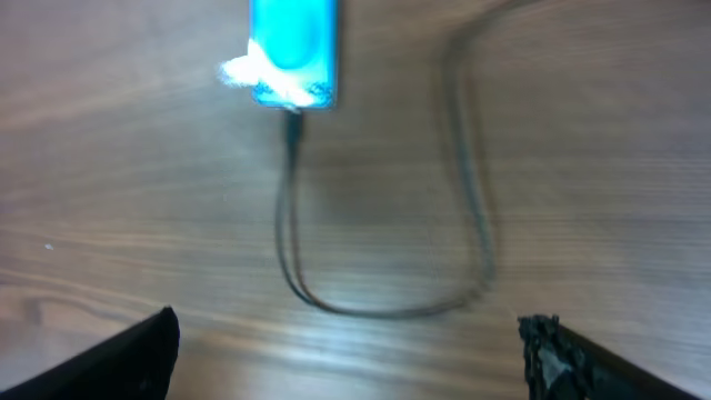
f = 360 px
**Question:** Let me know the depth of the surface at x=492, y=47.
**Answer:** 221 millimetres.

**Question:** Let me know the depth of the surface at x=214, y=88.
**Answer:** 308 millimetres.

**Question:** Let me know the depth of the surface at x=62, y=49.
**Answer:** 375 millimetres.

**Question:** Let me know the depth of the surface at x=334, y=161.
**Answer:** 278 millimetres.

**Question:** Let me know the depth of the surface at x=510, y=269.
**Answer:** 242 millimetres.

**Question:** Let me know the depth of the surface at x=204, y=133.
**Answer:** 322 millimetres.

